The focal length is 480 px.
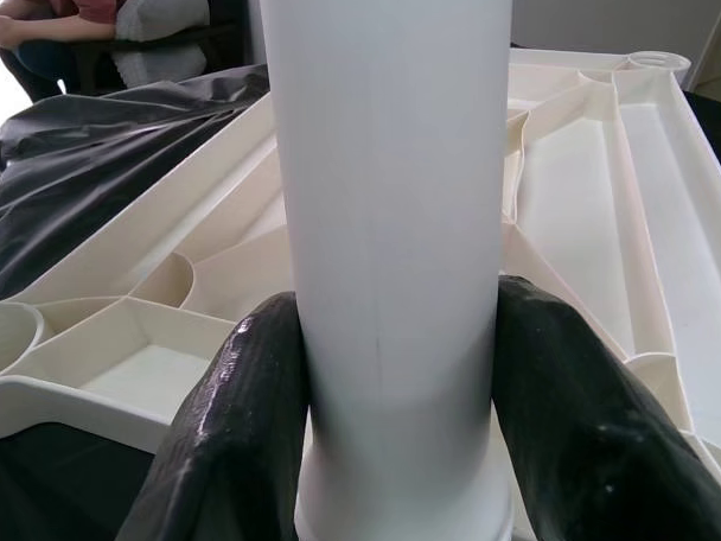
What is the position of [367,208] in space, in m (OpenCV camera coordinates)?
(0.001, -0.009, 0.067)

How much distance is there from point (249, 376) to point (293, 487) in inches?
0.72

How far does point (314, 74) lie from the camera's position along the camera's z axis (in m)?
0.063

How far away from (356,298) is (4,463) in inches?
6.62

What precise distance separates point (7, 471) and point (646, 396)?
19.8 cm

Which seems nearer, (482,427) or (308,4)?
(308,4)

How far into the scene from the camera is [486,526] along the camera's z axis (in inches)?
3.45

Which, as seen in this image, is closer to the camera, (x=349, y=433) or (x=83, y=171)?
(x=349, y=433)

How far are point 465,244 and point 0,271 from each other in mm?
278

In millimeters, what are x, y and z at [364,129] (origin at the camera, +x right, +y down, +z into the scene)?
(1, -19, 64)

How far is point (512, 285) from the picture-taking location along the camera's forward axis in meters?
0.083

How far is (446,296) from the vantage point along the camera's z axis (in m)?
0.071

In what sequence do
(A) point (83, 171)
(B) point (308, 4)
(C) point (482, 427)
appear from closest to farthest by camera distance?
(B) point (308, 4)
(C) point (482, 427)
(A) point (83, 171)

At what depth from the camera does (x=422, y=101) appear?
0.063 m

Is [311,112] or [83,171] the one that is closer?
[311,112]

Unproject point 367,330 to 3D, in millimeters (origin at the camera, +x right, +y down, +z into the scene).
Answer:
(1, 9, 72)

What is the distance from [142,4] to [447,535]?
1.132m

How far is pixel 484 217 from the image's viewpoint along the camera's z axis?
7.1 cm

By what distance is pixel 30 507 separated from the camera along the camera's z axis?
0.163 m

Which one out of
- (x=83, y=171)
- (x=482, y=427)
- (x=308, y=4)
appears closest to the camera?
(x=308, y=4)

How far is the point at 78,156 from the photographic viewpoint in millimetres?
362

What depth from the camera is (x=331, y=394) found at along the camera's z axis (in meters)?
0.079
